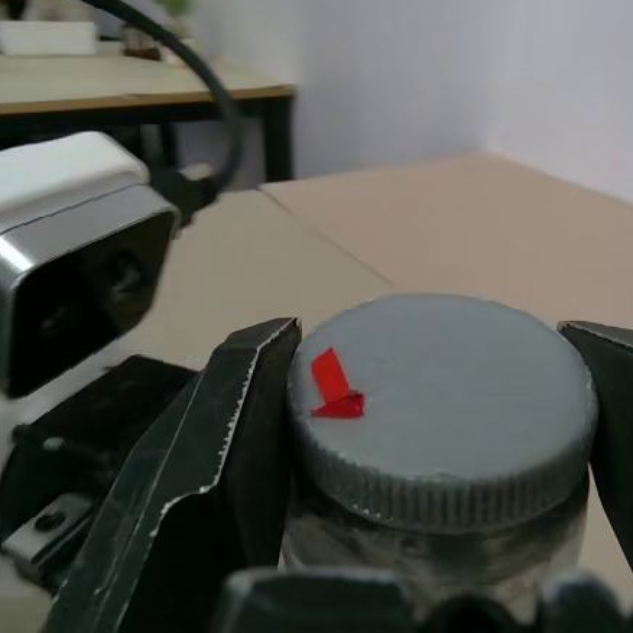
To pick up the grey lid at pixel [470, 441], how wide is it across?
[1] 0.04 m
[2] 0.03 m
[3] 0.07 m
Answer: 1
How far apart, point to point, are the red strip at pixel [344, 402] and the grey lid at pixel [470, 441]?
Answer: 0.02 m
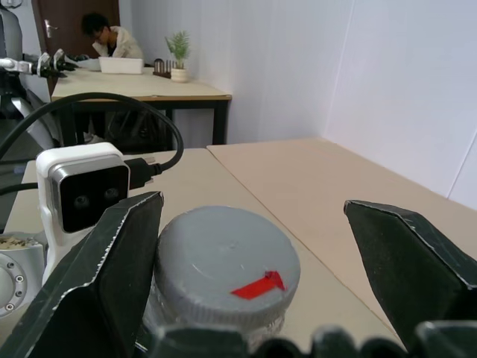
How far apart, point to point, are the grey lid at pixel [218, 249] and the red strip at pixel [272, 281]?
Answer: 0.02 m
